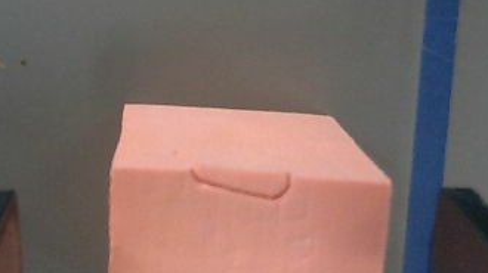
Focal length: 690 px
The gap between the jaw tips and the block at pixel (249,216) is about 15 millimetres.
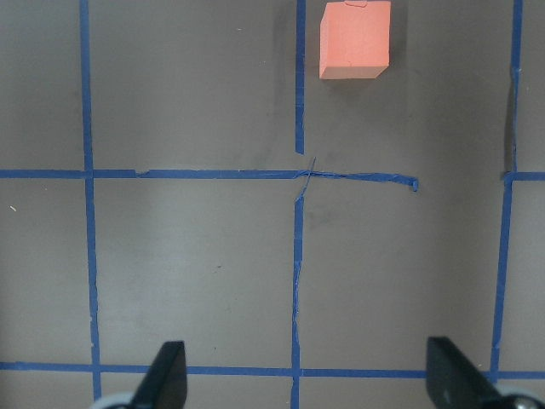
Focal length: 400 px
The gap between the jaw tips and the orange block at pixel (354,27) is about 319 millimetres.
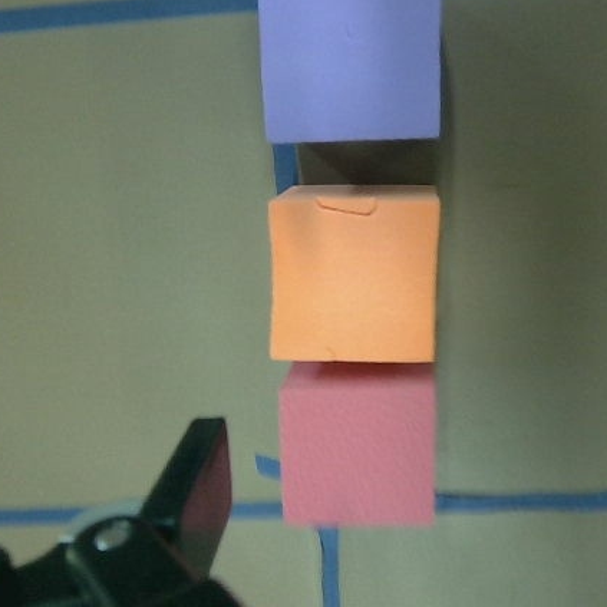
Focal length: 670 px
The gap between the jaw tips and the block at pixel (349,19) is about 133 millimetres.
